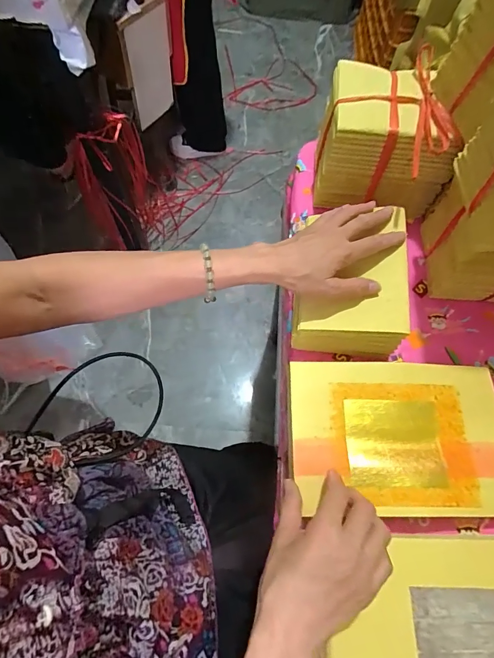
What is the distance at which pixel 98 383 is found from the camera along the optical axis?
1.229m

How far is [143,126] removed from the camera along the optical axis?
117.9 centimetres

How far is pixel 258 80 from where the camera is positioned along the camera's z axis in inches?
66.97

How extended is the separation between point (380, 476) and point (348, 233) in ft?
0.853

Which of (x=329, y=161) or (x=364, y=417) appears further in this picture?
(x=329, y=161)

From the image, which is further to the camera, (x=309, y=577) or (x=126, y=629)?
(x=126, y=629)

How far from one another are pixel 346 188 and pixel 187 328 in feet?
2.806

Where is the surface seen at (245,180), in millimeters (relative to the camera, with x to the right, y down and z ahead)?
(-5, -596, 1526)

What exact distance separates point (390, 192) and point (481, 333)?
0.728ft

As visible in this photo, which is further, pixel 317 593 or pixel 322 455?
pixel 322 455

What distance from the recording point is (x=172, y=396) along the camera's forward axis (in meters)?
1.208

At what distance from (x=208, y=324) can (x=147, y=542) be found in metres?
0.859

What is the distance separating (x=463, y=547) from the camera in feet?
1.212

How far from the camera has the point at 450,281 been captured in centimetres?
47.1

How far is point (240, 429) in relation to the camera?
1.166 meters

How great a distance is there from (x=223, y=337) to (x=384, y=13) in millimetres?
1365

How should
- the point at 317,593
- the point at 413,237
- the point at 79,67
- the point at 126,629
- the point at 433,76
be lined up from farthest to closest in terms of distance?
the point at 79,67
the point at 413,237
the point at 433,76
the point at 126,629
the point at 317,593

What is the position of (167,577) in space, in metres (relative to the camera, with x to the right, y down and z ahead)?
(-0.099, 0.311, 0.474)

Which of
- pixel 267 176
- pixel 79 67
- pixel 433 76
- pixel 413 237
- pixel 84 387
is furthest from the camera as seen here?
pixel 267 176

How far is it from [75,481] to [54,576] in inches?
4.61

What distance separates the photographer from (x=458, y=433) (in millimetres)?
414

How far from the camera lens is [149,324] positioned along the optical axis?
1.276 meters

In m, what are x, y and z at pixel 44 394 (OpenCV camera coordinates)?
(-0.609, 0.197, 1.142)
